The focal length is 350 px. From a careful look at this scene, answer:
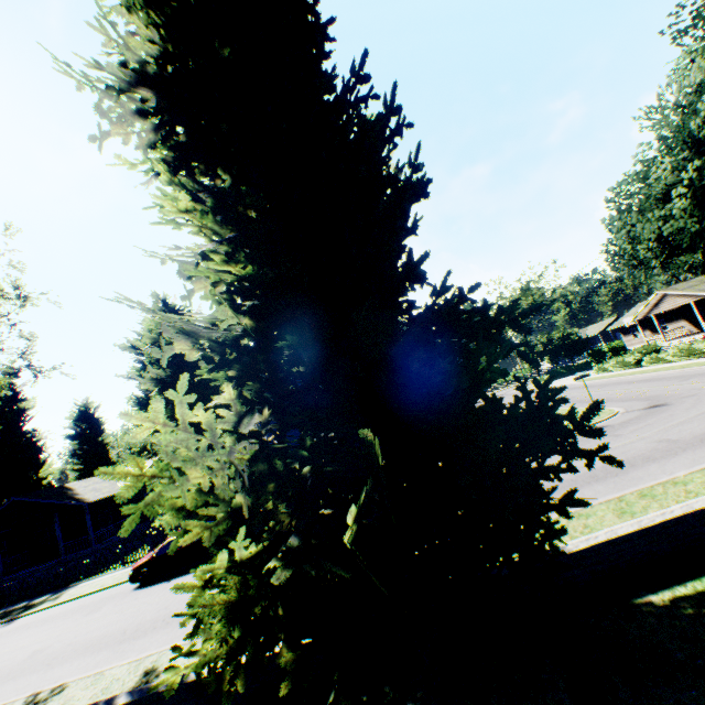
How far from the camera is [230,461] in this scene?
4668 millimetres

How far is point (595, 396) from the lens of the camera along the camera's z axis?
27.0 metres

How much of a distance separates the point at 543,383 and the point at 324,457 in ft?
15.2

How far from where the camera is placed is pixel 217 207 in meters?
4.95

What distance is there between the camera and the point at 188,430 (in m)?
3.95

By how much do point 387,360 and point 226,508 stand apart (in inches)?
124

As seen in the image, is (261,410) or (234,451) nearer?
(234,451)

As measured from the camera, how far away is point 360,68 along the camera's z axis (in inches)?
229

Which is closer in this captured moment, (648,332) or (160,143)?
(160,143)

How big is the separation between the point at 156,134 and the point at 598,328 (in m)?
94.2

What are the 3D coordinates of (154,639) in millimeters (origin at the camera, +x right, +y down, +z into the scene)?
(-5934, 8611, 10578)

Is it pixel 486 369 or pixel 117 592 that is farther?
pixel 117 592

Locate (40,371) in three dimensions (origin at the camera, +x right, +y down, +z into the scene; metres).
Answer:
(-13.22, 0.82, 14.92)

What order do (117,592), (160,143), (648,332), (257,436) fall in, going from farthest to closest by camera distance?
(648,332) → (117,592) → (160,143) → (257,436)

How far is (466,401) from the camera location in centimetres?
370

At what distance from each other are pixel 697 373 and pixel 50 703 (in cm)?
3360

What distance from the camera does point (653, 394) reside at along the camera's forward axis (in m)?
20.9

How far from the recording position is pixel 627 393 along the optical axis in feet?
78.0

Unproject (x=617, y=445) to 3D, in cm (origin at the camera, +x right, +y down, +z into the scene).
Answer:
(1059, 372, 1409)

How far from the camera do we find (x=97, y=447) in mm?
46406

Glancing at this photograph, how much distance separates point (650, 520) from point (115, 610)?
18593 millimetres

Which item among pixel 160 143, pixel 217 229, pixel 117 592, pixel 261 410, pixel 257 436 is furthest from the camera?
pixel 117 592

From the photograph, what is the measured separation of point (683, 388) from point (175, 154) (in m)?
26.4
